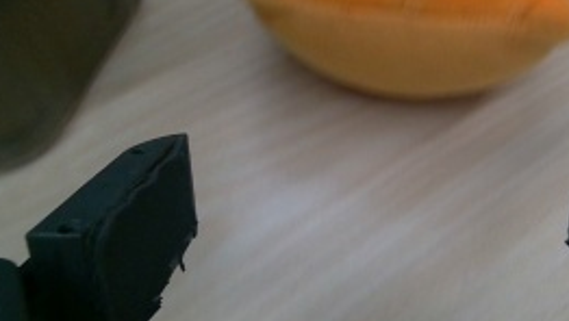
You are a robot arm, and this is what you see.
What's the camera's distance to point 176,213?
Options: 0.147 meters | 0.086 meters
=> 0.086 meters
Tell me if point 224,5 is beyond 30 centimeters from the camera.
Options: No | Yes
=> No
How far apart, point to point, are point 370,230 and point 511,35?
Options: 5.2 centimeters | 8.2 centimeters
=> 8.2 centimeters
